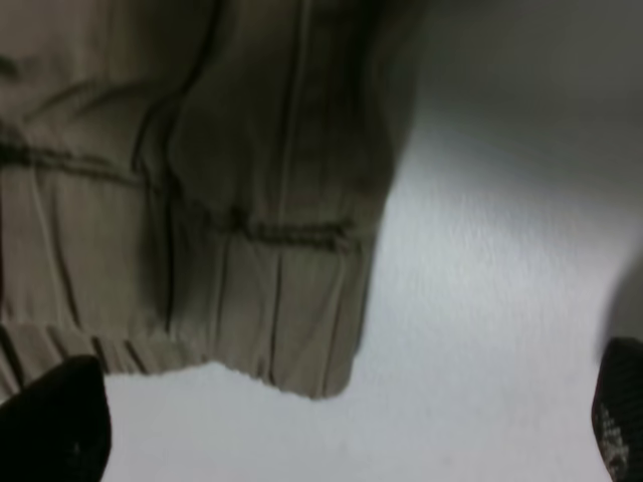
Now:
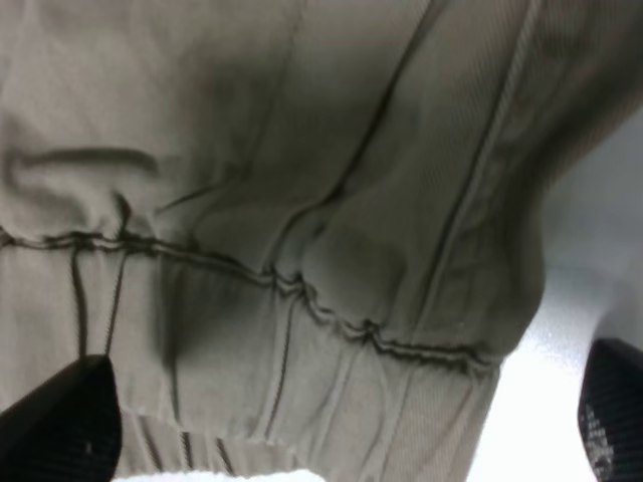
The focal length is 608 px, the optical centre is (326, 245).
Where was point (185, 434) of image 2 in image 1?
[94, 340]
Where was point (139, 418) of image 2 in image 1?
[47, 330]
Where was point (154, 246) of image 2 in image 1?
[28, 154]
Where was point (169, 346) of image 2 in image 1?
[57, 257]
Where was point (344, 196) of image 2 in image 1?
[197, 84]
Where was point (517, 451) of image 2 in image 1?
[403, 324]
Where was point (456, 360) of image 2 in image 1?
[324, 239]
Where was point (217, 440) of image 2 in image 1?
[125, 342]
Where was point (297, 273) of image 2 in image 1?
[167, 169]
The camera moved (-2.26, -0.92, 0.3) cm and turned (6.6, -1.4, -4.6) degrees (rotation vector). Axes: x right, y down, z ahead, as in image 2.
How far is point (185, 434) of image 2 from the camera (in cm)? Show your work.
Same point in image 1: (94, 340)
Lens distortion: small
With the camera's turn undone = (94, 340) rotated by (-6.6, 1.4, 4.6) degrees = (96, 393)
Parallax in x = 96 - 185 = -89 px
Pixels from centre = 96 - 326 = -230 px
Depth = (focal length × move right - pixels from centre × move ahead) / parallax = (608 × (-2.26) - (-230) × 0.3) / (-89) = (-1374.08 - (-69)) / (-89) = -1305.08 / (-89) = 14.7 cm
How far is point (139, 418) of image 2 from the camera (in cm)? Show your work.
Same point in image 1: (47, 330)
Lens distortion: small
With the camera's turn undone = (47, 330) rotated by (-6.6, 1.4, 4.6) degrees = (50, 379)
Parallax in x = 50 - 139 = -89 px
Pixels from centre = 50 - 326 = -276 px
Depth = (focal length × move right - pixels from centre × move ahead) / parallax = (608 × (-2.26) - (-276) × 0.3) / (-89) = (-1374.08 - (-82.8)) / (-89) = -1291.28 / (-89) = 14.5 cm
